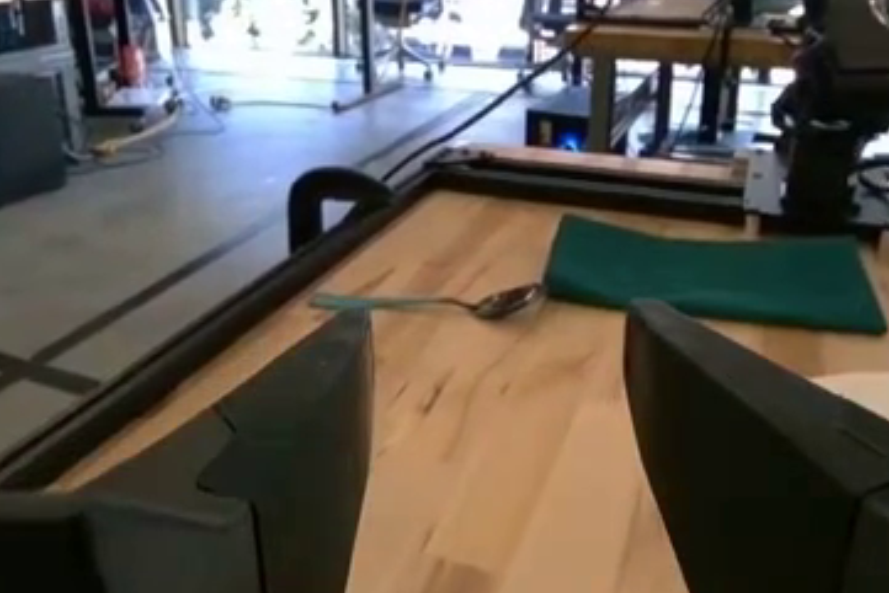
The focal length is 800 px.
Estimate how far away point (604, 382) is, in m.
0.480
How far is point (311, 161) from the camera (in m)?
3.996
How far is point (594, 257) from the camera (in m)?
0.620
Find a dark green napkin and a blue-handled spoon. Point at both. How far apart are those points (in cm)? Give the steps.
Dark green napkin: at (722, 271), depth ≈ 59.7 cm
Blue-handled spoon: at (451, 303), depth ≈ 57.9 cm
Offset across the image ≈ 20.5 cm
Depth offset = 59.7 - 57.9 = 1.8 cm
Distance = sqrt(offset across the image^2 + depth offset^2) = sqrt(20.5^2 + 1.8^2) = 20.6 cm
